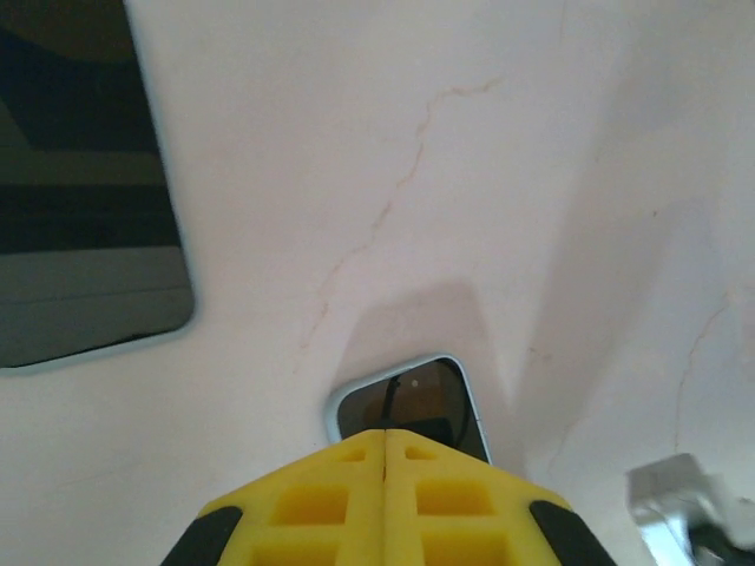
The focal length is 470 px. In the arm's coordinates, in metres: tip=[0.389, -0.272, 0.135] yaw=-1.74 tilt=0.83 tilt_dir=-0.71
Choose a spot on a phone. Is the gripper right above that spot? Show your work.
Phone: at (420, 395)
Going straight down, the gripper lands at: (252, 426)
Offset right in the picture ≈ 0.080 m
Offset up in the picture ≈ 0.012 m
Picture right, in the arm's axes = (cos(yaw), sin(yaw)) = (cos(-1.74), sin(-1.74)) = (-0.168, -0.986)
Picture up, in the arm's axes = (-sin(yaw), cos(yaw)) = (0.986, -0.168)
Move = offset right * picture right + offset up * picture up = 0.080 * (-0.168, -0.986) + 0.012 * (0.986, -0.168) = (-0.002, -0.081) m
Goal = tip + move = (0.389, -0.272) + (-0.002, -0.081) = (0.387, -0.353) m
Length of the move = sqrt((-0.002)^2 + (-0.081)^2) = 0.081 m
Lined up (within 0.02 m)? 0.081 >= 0.02, so no
